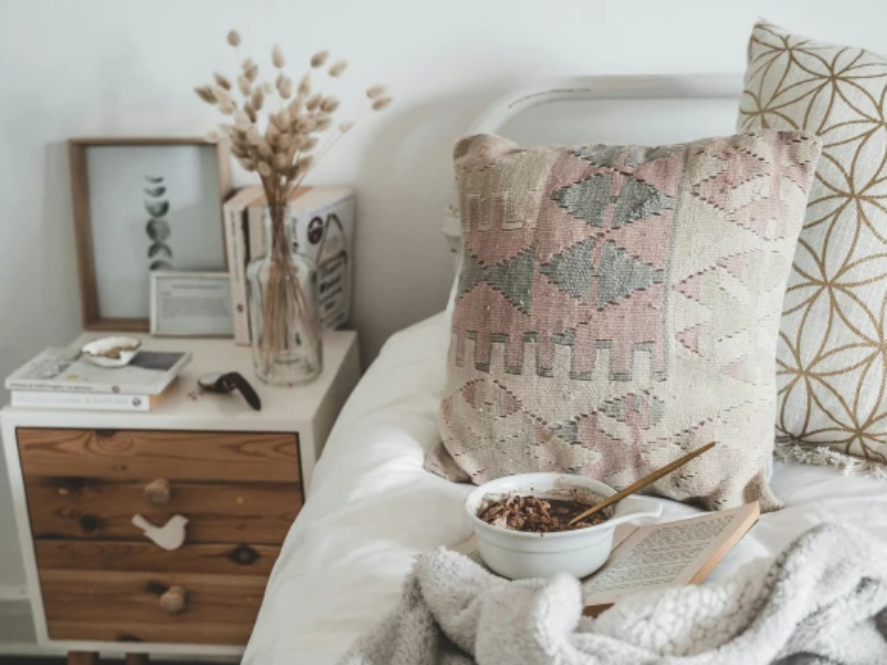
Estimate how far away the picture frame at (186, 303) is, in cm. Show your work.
Edges: (149, 303), (232, 303)
True size ≈ 14.0 cm
Size in pixels = 232 - 149 = 83 px
Focal length ≈ 970 px
Distance from the camera = focal length × true size / size in pixels = 970 × 14.0 / 83 = 163.6 cm
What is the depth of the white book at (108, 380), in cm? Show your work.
Edges: (18, 368), (178, 373)
True size ≈ 22.7 cm
Size in pixels = √((178 - 18)² + (373 - 368)²) = 160 px
Distance from the camera = focal length × true size / size in pixels = 970 × 22.7 / 160 = 137.6 cm
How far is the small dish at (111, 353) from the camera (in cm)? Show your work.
Edges: (81, 348), (141, 346)
True size ≈ 8.9 cm
Size in pixels = √((141 - 81)² + (348 - 346)²) = 60 px
Distance from the camera = focal length × true size / size in pixels = 970 × 8.9 / 60 = 143.9 cm
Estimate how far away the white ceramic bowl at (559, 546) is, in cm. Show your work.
Edges: (466, 517), (661, 513)
True size ≈ 16.9 cm
Size in pixels = √((661 - 466)² + (517 - 513)²) = 195 px
Distance from the camera = focal length × true size / size in pixels = 970 × 16.9 / 195 = 84.1 cm
